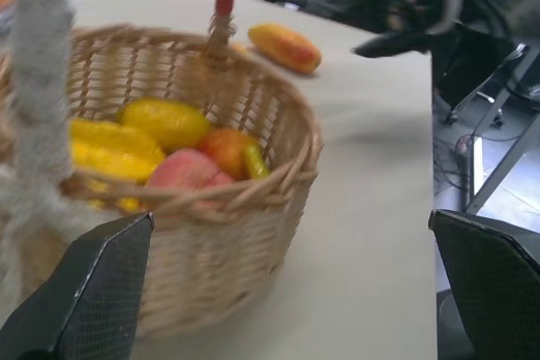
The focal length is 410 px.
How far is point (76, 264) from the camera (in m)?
0.07
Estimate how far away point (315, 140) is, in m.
0.24
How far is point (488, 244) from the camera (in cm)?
7.7
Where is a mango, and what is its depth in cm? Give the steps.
Location: (281, 43)
Edges: (276, 61), (292, 31)
Size in the image = √((292 − 276)² + (61 − 31)²) = 34 px
Actual size ≈ 4.8 cm
Distance from the camera = focal length × actual size / size in the image = 410 × 4.8 / 34 = 57.9 cm
